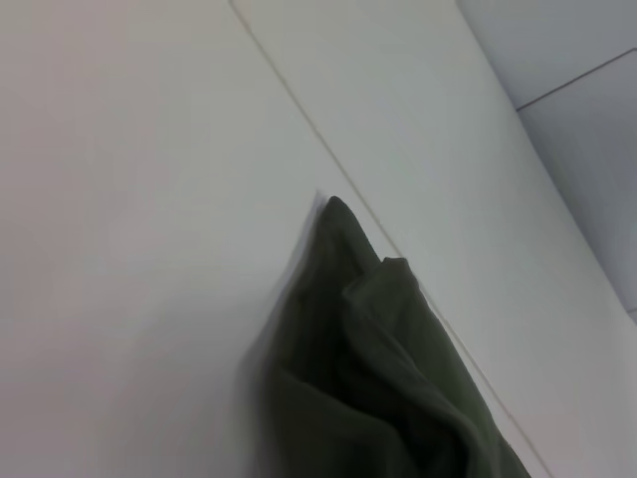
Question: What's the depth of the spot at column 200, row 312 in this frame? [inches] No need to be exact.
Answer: 8 inches

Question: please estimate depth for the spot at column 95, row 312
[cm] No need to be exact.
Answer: 17 centimeters

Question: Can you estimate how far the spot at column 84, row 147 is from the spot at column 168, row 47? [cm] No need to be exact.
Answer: 8 centimeters

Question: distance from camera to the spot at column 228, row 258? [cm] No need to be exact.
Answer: 23 centimeters

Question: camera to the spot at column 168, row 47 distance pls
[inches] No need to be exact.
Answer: 10 inches

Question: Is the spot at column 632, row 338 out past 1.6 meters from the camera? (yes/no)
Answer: no

